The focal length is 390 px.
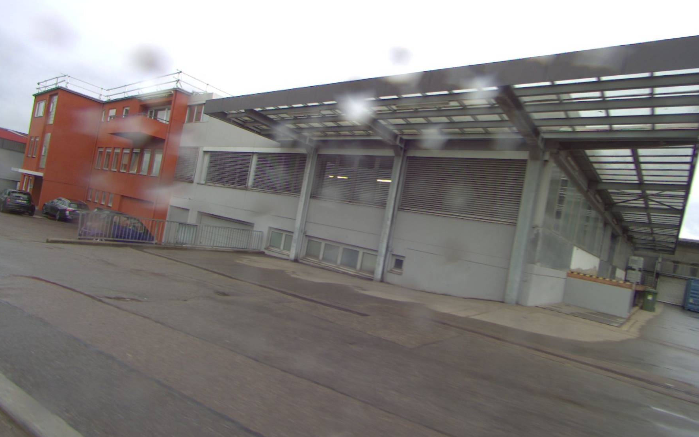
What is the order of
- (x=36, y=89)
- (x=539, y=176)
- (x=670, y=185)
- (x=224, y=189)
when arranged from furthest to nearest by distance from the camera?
(x=36, y=89)
(x=224, y=189)
(x=670, y=185)
(x=539, y=176)

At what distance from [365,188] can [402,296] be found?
61.3 ft

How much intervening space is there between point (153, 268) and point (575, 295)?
1394 centimetres

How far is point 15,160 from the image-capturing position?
38.8 meters

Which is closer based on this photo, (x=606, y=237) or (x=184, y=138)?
(x=606, y=237)

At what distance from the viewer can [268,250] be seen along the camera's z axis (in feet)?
59.5

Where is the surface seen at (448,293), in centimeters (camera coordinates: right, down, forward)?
(316, 230, 1229)

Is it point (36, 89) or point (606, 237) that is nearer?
point (606, 237)

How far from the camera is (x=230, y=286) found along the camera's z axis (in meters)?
8.23

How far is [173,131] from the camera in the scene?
2461 cm

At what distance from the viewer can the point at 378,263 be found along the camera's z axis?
13.8 m

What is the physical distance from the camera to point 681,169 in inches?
531

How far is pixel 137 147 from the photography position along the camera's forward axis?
2745 centimetres

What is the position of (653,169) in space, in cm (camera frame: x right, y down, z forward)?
(1095, -170, 1398)

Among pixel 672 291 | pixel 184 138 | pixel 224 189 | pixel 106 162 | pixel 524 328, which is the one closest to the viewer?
pixel 524 328

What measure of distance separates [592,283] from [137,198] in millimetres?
26409

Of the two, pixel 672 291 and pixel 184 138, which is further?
pixel 672 291

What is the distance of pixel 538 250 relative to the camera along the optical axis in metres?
10.8

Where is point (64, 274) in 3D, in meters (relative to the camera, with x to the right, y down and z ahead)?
(-5.30, 1.01, 7.24)

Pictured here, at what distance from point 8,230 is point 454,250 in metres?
17.0

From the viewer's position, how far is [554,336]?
764 centimetres

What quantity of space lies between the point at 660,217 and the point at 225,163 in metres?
25.2

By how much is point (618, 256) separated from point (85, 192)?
41.7m
